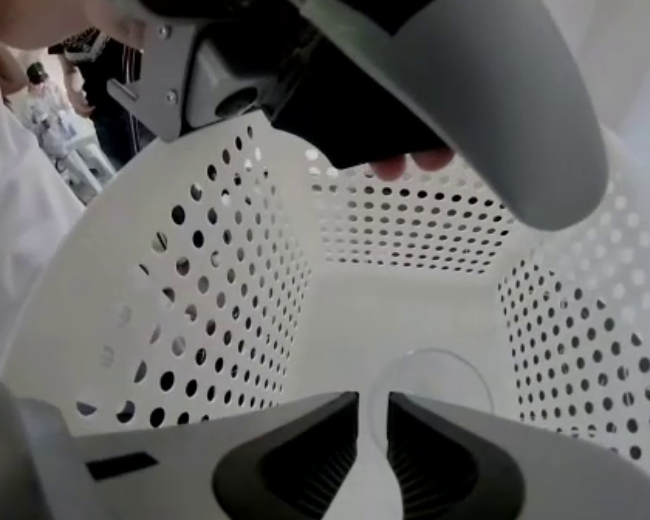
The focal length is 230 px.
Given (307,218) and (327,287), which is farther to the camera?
(327,287)

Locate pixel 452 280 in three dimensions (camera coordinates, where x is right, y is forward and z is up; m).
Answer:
(0.155, 0.257, -0.024)

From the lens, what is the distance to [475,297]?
0.790 ft

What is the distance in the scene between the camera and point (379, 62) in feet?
0.142

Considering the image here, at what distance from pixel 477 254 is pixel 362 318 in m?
0.150

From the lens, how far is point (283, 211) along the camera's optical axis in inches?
9.05

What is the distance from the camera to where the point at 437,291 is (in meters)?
0.257

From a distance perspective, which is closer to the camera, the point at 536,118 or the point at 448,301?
the point at 536,118

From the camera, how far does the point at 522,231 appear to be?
17.8 cm

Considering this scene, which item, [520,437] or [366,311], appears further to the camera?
[366,311]

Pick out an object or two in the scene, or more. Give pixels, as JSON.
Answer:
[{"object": "clear round cup", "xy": [443, 375]}]

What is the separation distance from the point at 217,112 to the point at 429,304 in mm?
259

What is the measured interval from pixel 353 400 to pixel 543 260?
0.215 meters

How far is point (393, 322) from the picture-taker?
9.84 inches

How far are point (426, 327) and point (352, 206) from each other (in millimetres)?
155

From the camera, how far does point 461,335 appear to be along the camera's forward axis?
0.732 ft

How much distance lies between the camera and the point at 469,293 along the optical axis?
0.806 feet

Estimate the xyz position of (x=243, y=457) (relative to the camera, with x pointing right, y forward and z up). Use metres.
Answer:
(-0.021, 0.044, -0.044)
